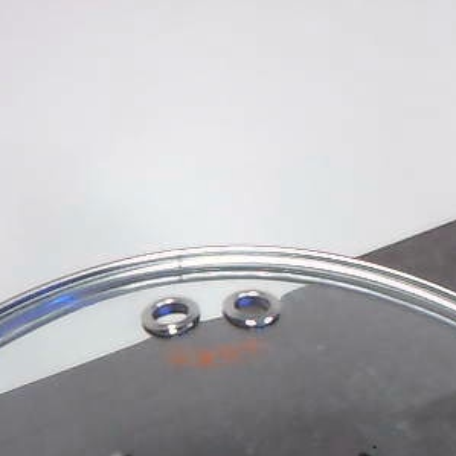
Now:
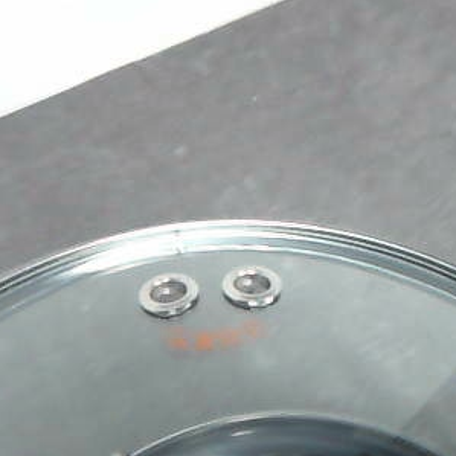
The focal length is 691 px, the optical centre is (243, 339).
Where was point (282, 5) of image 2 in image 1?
[399, 245]
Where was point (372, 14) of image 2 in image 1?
out of view
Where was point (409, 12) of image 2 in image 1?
out of view
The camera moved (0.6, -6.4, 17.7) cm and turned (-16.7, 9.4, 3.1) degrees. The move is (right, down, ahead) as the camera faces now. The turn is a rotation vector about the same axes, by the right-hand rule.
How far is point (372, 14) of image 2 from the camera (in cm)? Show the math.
Match in image 1: out of view, so can't triangulate
Depth by eye ~ 69.8 cm
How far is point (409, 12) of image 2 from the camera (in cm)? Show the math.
Match in image 1: out of view, so can't triangulate
Depth by eye ~ 69.6 cm
